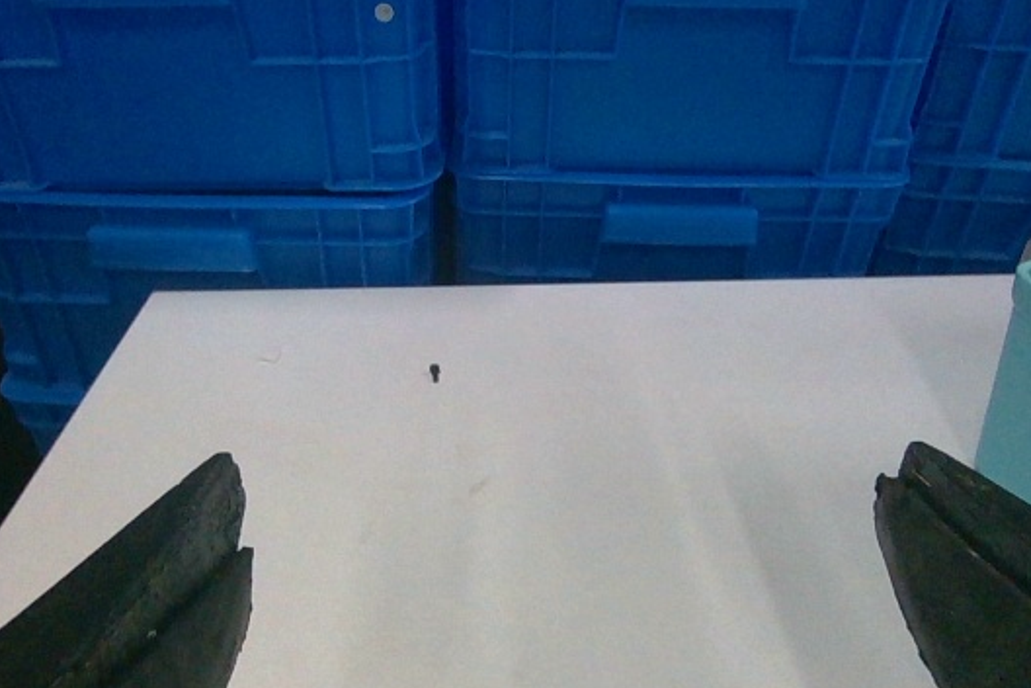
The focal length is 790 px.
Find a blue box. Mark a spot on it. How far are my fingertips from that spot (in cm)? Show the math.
Where the fingertips would meet: pixel (574, 467), depth: about 10.0 cm
Blue box: pixel (569, 227), depth: about 54.1 cm
Forward = object depth - fingertip depth = 54.1 - 10.0 = 44.1 cm
Right of the fingertips: about 3.5 cm
Down from the fingertips: about -6.4 cm
Straight-line distance = sqrt(forward^2 + right^2 + down^2) = sqrt(44.1^2 + 3.5^2 + (-6.4)^2) = 44.7 cm
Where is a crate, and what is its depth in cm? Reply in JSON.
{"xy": [196, 32], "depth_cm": 43.4}
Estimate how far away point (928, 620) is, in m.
0.093
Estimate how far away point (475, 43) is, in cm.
48.4
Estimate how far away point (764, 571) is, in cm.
31.8
